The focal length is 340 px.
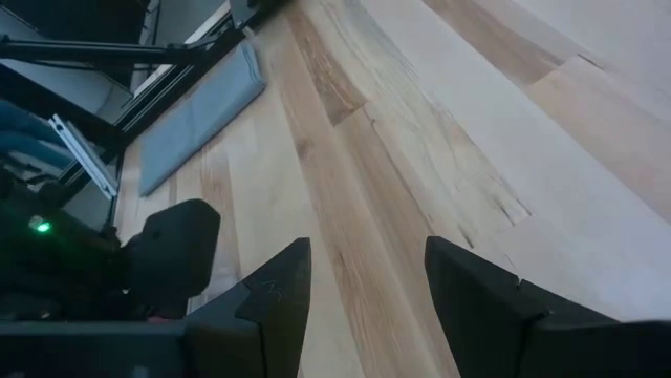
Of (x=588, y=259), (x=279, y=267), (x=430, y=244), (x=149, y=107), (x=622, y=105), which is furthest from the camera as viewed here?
(x=149, y=107)

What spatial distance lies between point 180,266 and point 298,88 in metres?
0.249

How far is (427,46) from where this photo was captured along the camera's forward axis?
0.968ft

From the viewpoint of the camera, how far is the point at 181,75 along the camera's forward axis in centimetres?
54.0

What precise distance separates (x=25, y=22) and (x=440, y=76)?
12.427 ft

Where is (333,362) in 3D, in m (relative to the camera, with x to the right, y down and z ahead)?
(-0.001, 0.111, 0.219)

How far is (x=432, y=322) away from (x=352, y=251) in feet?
0.244

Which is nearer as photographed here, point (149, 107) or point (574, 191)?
point (574, 191)

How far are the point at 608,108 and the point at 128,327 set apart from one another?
0.809 ft

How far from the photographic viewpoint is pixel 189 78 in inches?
21.06

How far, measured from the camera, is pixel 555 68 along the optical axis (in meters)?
0.222

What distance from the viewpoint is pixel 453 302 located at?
0.085m

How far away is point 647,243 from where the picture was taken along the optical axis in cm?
15.9

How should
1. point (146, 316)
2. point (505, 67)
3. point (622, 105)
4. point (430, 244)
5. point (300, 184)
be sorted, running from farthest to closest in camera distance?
point (300, 184)
point (505, 67)
point (146, 316)
point (622, 105)
point (430, 244)

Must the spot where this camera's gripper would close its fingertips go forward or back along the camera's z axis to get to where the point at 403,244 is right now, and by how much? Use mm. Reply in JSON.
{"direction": "forward", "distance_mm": 119}

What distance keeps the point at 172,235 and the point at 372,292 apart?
12.9 cm

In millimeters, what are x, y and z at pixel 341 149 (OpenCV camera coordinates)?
(5, -36, 299)

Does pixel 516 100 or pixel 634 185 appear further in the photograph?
pixel 516 100

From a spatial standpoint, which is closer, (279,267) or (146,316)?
(279,267)

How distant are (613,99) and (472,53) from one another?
0.104m

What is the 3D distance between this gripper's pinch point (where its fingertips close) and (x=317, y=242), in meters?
0.163

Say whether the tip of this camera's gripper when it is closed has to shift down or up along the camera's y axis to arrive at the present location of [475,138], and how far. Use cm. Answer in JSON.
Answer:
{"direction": "up", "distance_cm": 5.5}

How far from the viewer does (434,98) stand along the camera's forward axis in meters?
0.266

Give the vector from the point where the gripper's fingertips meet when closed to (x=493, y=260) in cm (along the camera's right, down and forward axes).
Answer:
(7.9, 2.1, 8.4)

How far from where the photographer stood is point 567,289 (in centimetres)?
16.9

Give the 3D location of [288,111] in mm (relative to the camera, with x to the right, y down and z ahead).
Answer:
(-50, -85, 367)

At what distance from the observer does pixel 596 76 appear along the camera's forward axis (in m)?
0.205
